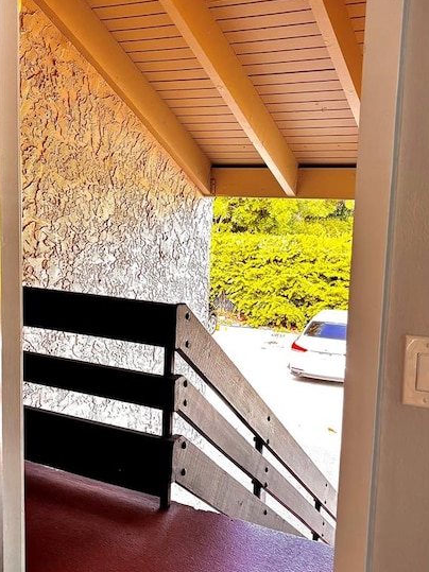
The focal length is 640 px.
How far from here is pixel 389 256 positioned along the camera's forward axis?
1074 millimetres

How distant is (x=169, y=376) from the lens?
2399mm

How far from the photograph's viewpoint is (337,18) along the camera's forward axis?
2.86 meters

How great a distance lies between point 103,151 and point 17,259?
2624 millimetres

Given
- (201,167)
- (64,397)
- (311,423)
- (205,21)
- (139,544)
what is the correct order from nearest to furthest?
1. (139,544)
2. (205,21)
3. (64,397)
4. (201,167)
5. (311,423)

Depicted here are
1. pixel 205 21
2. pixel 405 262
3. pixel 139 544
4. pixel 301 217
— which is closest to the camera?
pixel 405 262

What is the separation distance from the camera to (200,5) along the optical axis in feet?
10.3

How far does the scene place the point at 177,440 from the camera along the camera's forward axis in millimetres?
2454

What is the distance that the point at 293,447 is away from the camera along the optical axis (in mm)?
3298

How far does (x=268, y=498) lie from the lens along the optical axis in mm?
5750

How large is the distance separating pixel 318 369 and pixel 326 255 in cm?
284

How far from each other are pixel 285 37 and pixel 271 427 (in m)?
1.95

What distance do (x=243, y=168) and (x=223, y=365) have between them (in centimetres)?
246

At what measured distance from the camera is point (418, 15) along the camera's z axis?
1019mm

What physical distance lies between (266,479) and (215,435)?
63 cm

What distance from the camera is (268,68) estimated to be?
3.56m

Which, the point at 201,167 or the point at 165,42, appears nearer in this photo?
the point at 165,42

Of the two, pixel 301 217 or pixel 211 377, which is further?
pixel 301 217

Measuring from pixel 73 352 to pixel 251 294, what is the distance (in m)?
7.45

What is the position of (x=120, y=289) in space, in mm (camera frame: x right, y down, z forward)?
(-650, 22, 4356)

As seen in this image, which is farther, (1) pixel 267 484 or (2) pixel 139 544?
(1) pixel 267 484

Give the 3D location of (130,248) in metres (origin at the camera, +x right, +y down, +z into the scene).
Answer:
(-0.59, -0.26, 4.41)

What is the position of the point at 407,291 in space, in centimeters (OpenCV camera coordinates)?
(32, 1, 107)
